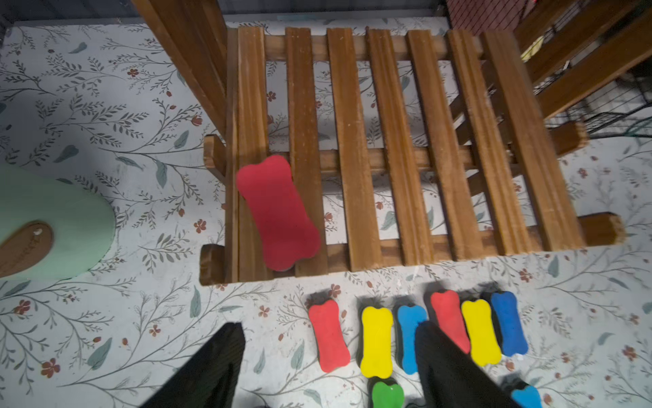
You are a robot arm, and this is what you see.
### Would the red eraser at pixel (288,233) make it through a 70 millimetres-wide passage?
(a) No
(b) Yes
(b)

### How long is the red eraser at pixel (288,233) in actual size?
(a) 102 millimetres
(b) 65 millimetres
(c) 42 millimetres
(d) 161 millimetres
(b)

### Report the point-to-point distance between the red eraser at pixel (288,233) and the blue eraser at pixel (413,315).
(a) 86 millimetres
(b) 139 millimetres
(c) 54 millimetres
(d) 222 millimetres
(d)

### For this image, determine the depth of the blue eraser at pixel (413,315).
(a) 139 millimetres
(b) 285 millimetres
(b)

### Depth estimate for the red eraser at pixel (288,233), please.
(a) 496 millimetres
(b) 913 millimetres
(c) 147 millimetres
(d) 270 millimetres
(c)

